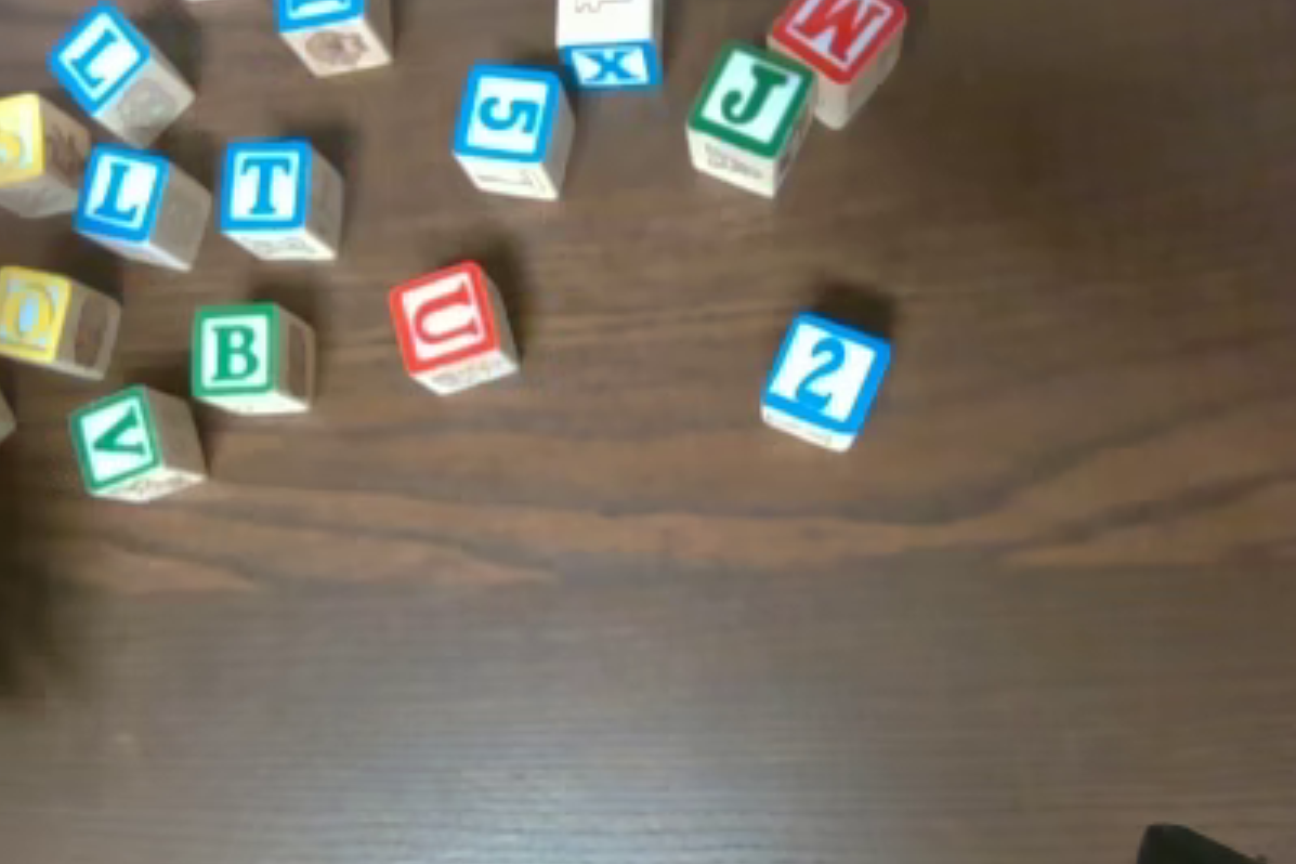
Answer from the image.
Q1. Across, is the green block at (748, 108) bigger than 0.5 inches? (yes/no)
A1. Yes.

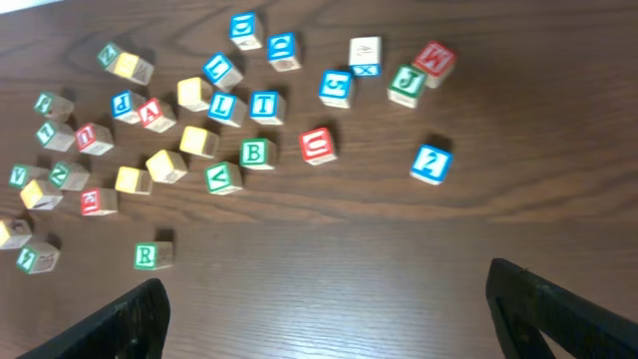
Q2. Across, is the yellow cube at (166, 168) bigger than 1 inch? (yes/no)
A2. Yes.

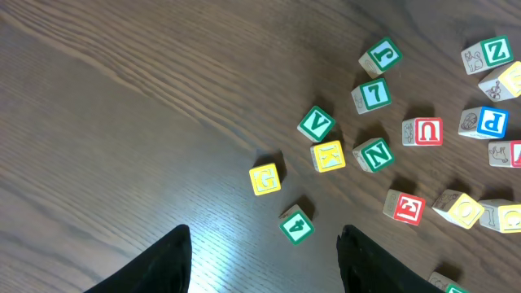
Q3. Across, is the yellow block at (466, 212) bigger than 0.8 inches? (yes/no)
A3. Yes.

